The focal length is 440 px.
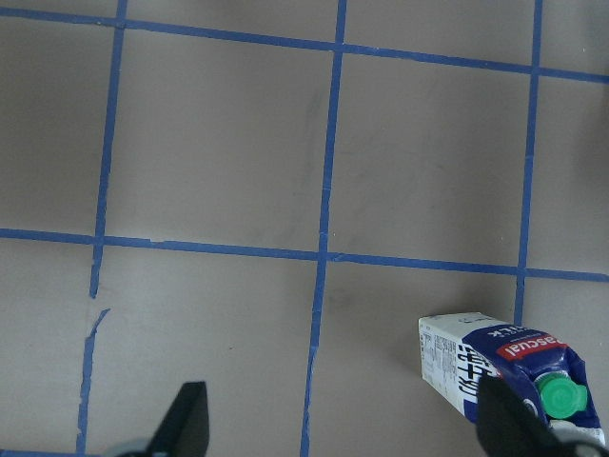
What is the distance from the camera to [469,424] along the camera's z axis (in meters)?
0.514

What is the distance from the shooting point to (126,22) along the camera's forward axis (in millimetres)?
481

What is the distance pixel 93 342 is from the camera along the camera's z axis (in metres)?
0.479

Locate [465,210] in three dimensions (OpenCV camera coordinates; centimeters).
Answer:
(18.5, -2.1, 51.4)

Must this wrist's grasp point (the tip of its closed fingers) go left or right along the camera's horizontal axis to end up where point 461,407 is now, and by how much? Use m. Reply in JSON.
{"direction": "right", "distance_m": 0.131}

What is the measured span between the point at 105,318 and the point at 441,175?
407 mm

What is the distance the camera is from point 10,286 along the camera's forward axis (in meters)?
0.472

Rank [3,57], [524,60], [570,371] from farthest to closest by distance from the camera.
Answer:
[524,60] → [3,57] → [570,371]

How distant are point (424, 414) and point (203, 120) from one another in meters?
0.418

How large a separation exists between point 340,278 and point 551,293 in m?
0.254

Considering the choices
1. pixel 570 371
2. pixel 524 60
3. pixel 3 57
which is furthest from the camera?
pixel 524 60

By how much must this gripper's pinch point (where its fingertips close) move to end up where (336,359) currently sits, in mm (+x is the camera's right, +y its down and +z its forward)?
(22, 91, 341)

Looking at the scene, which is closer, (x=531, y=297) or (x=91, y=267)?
(x=91, y=267)

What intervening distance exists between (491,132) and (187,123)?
348 millimetres

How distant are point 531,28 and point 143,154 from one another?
472 mm

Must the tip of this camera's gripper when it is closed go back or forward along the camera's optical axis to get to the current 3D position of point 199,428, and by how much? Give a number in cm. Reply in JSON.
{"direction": "back", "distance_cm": 2.5}

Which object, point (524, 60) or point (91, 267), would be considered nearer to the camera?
point (91, 267)

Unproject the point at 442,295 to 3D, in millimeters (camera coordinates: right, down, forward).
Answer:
(157, 78, 512)

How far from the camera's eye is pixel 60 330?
0.476 meters

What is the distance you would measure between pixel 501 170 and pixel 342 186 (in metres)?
0.190

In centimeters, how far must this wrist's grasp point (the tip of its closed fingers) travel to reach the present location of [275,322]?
34.2

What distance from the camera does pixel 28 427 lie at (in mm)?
473

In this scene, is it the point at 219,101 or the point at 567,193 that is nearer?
the point at 219,101

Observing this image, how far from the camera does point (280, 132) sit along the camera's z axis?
19.52 inches

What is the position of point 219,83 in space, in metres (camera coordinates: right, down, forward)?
(-0.096, -0.161, 0.490)

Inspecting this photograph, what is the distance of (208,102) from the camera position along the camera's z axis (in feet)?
1.604

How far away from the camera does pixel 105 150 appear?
0.480m
